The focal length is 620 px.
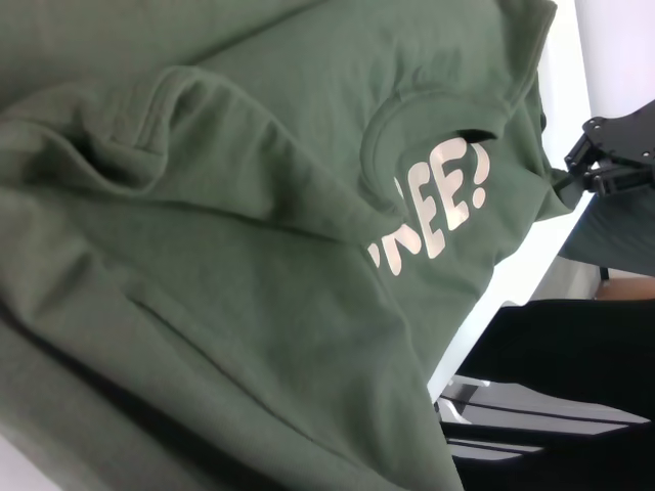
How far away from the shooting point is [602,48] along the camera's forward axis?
78.1 cm

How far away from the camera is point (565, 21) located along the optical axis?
71.8cm

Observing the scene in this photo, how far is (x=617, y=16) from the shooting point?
0.759 m

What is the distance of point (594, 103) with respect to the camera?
839 mm
